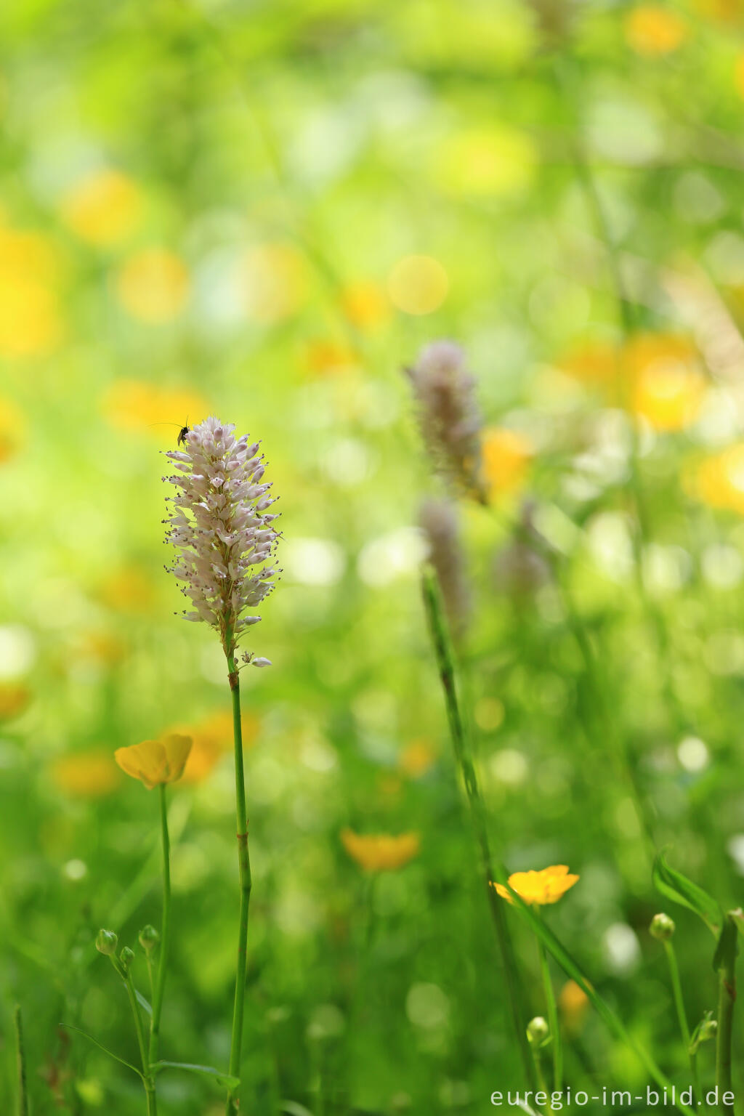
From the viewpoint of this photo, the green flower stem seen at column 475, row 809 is 0.333 meters away.
